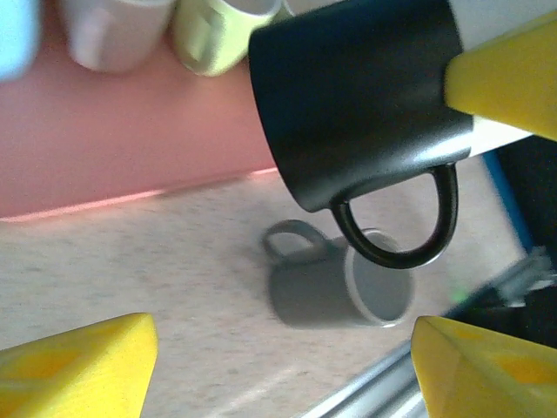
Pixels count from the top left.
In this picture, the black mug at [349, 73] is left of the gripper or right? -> right
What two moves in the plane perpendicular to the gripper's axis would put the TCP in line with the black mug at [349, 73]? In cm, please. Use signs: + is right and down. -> (2.2, -6.1)
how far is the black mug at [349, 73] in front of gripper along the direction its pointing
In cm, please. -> 5.6
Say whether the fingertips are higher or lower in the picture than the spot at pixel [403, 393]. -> Higher
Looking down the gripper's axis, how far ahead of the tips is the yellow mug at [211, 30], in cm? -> 24.4
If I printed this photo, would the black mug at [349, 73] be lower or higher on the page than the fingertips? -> Higher
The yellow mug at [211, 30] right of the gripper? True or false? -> False
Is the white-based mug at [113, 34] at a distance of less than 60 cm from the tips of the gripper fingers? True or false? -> True
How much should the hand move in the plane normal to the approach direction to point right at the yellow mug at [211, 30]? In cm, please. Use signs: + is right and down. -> (-6.0, -7.8)
